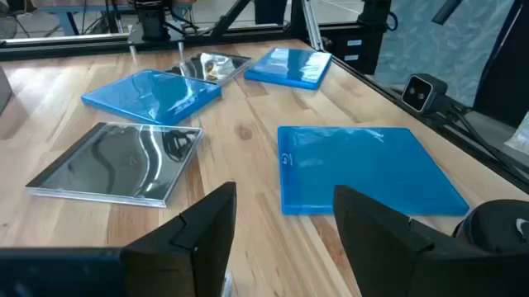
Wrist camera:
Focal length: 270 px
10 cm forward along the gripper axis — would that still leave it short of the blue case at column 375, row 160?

yep

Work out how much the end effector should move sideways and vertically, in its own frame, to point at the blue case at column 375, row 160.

4.4 in right and 2.2 in down

